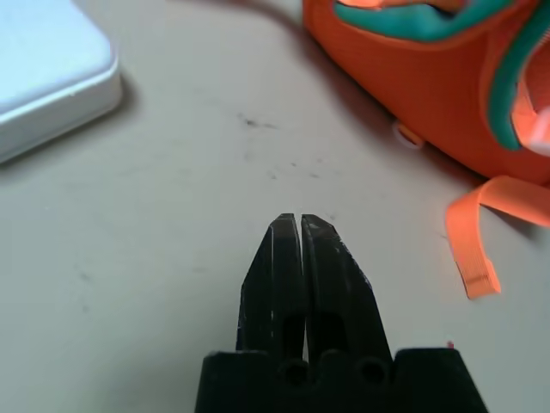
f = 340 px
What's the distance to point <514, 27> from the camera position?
15.3 cm
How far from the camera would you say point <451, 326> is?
18.1 cm
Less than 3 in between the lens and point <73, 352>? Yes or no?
No
